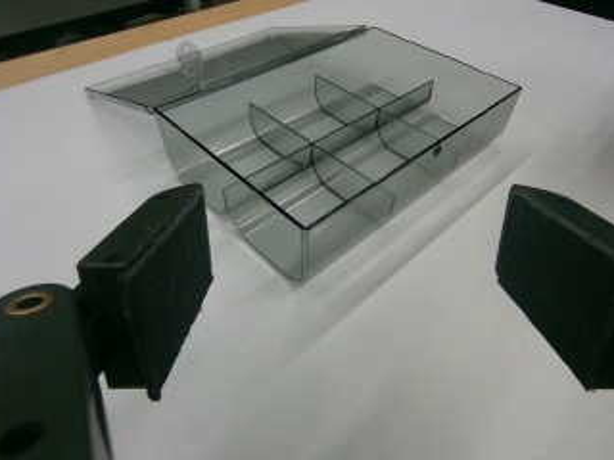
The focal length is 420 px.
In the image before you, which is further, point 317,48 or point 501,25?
point 501,25

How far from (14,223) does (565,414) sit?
281 millimetres

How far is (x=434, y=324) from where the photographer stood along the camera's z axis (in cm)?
18.8

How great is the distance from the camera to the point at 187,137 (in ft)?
0.688

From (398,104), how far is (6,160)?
0.255 meters

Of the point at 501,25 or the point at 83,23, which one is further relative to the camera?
the point at 83,23

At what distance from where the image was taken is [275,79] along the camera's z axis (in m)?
0.274

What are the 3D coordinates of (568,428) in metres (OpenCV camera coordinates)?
(0.101, 0.077, 0.156)

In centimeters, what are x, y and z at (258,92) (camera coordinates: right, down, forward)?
(-3.1, -8.8, 26.9)

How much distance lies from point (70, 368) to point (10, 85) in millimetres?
413

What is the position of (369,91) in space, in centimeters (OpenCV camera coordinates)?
(5.1, -11.3, 33.5)

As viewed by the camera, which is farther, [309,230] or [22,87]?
[22,87]

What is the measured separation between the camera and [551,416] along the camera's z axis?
0.523 ft

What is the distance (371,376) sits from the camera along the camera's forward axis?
0.171 meters

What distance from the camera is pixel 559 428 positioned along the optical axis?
0.156 meters

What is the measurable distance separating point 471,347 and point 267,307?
9.3cm

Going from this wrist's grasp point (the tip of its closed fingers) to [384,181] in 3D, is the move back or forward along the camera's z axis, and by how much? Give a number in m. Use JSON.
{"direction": "forward", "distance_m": 0.079}

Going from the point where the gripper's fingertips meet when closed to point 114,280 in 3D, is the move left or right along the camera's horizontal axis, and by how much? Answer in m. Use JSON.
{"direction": "left", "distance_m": 0.047}

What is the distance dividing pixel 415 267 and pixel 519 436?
0.086 m

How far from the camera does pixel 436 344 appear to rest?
18.1 cm

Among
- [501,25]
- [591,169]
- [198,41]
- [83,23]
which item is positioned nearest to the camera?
[591,169]

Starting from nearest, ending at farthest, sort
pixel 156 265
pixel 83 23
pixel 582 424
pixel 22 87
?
pixel 156 265, pixel 582 424, pixel 22 87, pixel 83 23

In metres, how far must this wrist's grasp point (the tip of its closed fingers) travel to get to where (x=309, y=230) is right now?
0.058

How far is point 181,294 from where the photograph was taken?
91 millimetres

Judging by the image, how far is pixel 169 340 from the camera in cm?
8.7

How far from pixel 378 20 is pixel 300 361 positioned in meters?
0.396

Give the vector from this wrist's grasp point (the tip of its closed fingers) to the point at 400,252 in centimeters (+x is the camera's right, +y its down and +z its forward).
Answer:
(3.5, 1.0, 10.7)
